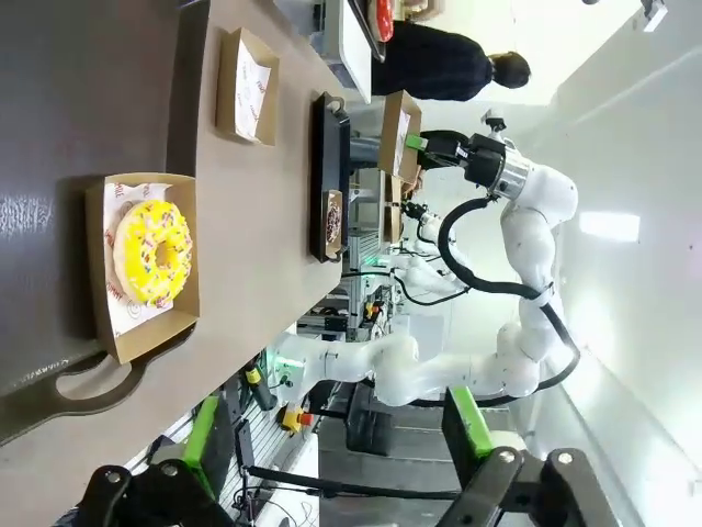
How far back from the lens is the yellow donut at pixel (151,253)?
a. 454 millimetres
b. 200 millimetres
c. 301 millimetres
c.
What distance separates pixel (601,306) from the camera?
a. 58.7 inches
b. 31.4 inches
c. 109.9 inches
c.
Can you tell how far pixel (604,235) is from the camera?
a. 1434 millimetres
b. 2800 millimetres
b.
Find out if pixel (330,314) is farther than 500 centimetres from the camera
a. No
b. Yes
a.
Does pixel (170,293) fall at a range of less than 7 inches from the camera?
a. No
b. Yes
a.
